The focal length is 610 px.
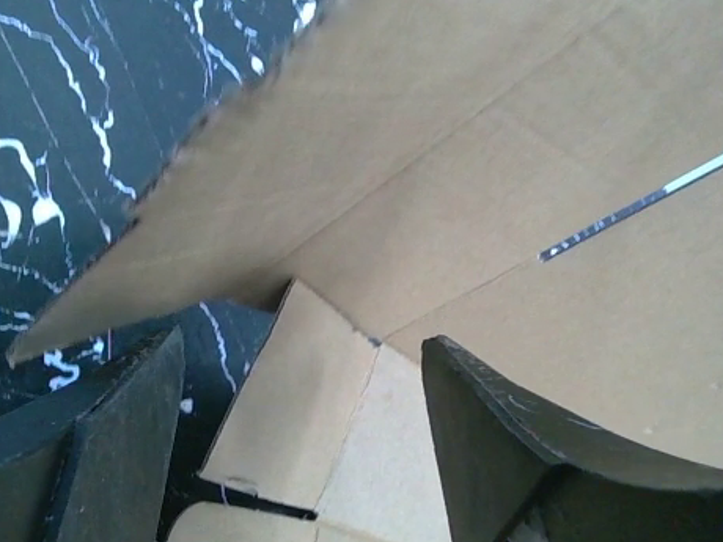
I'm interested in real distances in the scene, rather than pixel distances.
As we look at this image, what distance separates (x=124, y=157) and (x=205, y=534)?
126 mm

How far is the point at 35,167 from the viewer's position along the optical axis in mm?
183

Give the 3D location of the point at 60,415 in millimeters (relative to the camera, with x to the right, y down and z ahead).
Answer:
(-44, 21, 86)

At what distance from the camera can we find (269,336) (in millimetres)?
159

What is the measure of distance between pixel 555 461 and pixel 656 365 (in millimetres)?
154

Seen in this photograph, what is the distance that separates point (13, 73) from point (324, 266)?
0.411 feet

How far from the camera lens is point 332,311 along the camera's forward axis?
180 millimetres

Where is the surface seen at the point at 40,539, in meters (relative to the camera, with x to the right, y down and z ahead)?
(-0.040, 0.033, 0.072)

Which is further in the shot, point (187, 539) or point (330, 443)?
point (330, 443)

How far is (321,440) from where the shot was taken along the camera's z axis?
189 millimetres

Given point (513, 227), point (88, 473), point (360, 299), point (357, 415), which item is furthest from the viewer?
point (357, 415)

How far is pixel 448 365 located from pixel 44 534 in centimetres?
7.8

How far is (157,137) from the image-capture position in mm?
220

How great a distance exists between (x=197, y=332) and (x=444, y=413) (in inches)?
4.03

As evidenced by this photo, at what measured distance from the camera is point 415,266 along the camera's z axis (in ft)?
0.543

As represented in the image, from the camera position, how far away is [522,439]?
3.33 inches

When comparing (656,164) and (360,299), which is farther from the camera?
(360,299)

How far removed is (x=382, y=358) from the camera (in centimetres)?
20.6

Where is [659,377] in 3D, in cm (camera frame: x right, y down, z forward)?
(10.1, 3.6, 21.5)

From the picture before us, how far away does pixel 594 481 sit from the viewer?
2.55 inches

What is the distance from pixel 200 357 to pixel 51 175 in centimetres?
7.5

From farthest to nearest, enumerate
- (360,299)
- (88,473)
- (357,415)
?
(357,415) > (360,299) > (88,473)

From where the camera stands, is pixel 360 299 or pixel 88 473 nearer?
pixel 88 473
